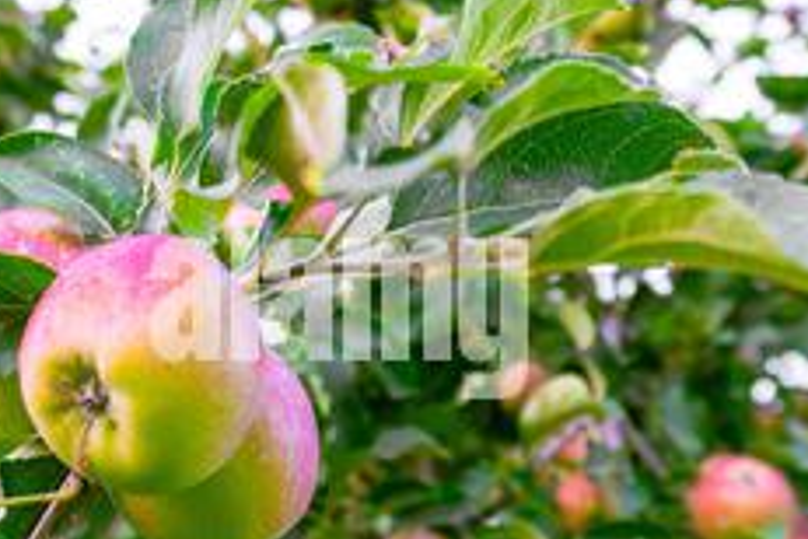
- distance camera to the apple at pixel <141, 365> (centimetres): 53.4
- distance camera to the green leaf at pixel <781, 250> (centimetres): 45.7
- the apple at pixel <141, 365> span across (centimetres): 6.1
